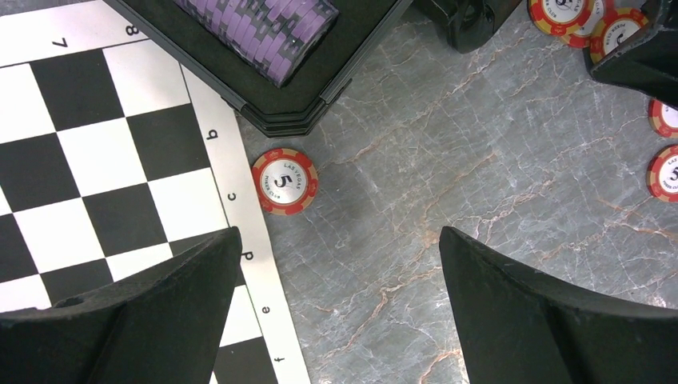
| the lone chip at x=285, y=181 left-right relation to gripper | left |
| the lone chip at x=285, y=181 forward offset from the fingertips along the gripper's axis (m) | 0.055 |
